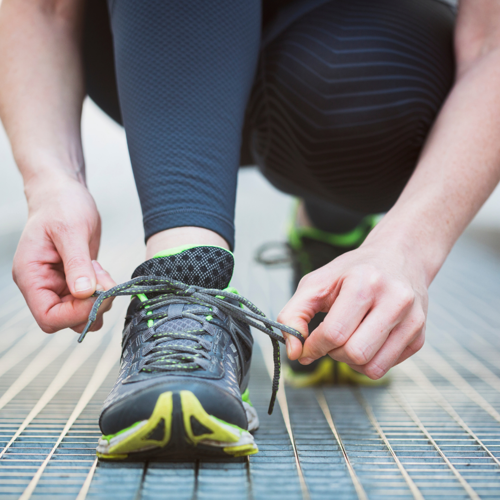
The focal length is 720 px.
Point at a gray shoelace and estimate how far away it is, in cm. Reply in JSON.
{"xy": [194, 298], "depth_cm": 52.2}
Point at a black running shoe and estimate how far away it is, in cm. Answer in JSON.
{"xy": [184, 361], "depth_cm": 47.7}
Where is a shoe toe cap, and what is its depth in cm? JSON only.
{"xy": [152, 393], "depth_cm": 44.7}
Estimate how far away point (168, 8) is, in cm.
57.6
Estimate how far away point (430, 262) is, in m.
0.518
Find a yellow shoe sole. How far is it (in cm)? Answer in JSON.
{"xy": [177, 434], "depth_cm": 44.3}
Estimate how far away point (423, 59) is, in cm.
67.1
